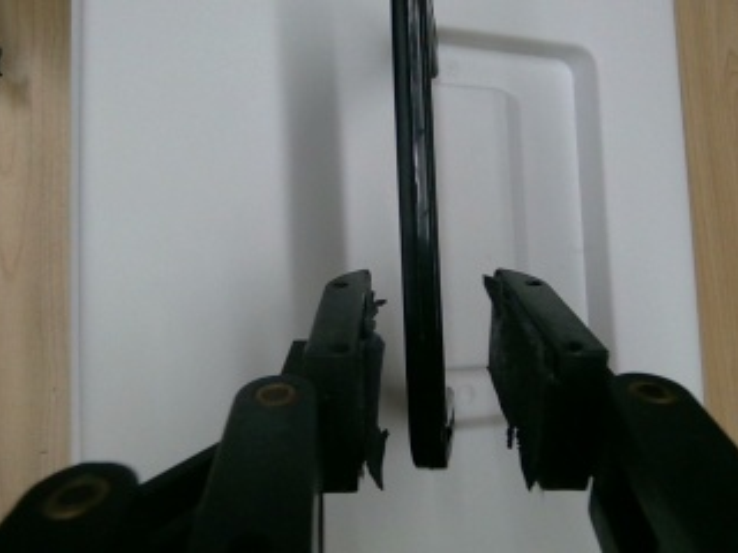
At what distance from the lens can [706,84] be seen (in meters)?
0.345

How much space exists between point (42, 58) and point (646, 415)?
30.4 cm

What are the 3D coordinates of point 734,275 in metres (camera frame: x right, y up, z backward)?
(0.256, 0.001, -0.339)

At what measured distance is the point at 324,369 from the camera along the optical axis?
7.5 cm

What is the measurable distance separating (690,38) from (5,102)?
425 millimetres

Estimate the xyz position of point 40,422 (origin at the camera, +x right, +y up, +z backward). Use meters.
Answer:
(-0.155, -0.069, -0.241)

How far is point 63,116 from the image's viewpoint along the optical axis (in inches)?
10.03

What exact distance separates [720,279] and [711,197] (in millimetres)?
58

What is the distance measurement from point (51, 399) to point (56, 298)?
4.8 cm

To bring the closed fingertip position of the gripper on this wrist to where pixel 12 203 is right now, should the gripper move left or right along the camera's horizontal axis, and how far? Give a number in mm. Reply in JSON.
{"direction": "left", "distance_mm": 185}

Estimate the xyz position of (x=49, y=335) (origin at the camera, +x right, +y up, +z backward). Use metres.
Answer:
(-0.153, -0.028, -0.245)

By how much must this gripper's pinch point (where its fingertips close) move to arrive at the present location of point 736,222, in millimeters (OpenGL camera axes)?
(248, 45, -231)

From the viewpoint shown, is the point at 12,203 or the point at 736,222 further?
the point at 736,222

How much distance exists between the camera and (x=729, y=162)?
0.345 meters

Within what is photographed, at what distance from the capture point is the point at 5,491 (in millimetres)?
235

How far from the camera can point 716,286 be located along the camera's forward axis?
1.098 ft

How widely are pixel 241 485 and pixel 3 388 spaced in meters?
0.244

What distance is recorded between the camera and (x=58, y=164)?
9.94 inches

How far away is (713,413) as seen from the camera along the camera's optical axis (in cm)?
32.7

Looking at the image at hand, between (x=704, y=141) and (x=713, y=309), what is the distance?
0.388ft

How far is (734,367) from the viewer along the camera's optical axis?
33.3 centimetres
